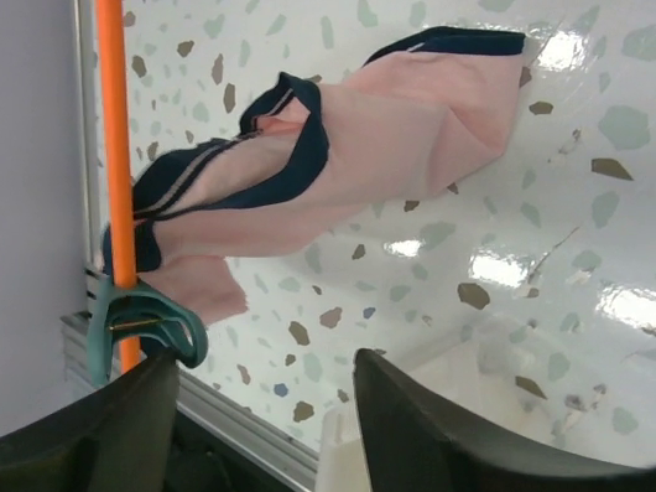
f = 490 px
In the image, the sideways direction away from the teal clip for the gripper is right.
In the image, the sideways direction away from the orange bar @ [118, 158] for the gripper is right.
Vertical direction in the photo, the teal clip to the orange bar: up.
